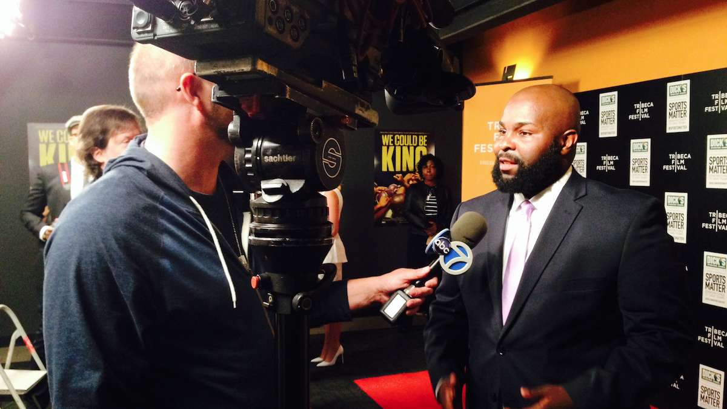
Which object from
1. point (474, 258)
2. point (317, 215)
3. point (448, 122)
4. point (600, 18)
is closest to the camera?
point (317, 215)

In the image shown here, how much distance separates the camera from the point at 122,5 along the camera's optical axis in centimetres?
493

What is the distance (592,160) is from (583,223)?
8.28 feet

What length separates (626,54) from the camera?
3.81 meters

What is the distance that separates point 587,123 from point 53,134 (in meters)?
4.97

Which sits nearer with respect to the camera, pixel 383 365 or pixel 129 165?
pixel 129 165

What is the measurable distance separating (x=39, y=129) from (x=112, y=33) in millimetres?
1209

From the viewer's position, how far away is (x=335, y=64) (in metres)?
0.84

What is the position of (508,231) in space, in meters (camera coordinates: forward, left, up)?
(1.75, -0.52, -0.10)

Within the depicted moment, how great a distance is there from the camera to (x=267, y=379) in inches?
39.9

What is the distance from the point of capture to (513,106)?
1859 mm

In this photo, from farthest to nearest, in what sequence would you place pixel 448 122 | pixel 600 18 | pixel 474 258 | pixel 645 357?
pixel 448 122 > pixel 600 18 > pixel 474 258 > pixel 645 357

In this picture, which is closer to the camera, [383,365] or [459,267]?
[459,267]

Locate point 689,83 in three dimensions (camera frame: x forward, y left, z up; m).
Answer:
(3.09, -2.07, 0.77)

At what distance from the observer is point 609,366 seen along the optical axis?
141 centimetres

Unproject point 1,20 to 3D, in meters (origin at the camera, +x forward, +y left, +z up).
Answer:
(4.26, 3.17, 1.61)

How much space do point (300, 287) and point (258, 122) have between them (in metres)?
0.29

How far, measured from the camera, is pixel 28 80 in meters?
4.82

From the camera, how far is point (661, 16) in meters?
3.53

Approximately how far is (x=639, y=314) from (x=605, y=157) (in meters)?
2.60

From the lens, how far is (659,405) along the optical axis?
3314 millimetres

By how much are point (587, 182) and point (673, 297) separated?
0.45m

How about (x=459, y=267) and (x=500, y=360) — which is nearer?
(x=459, y=267)
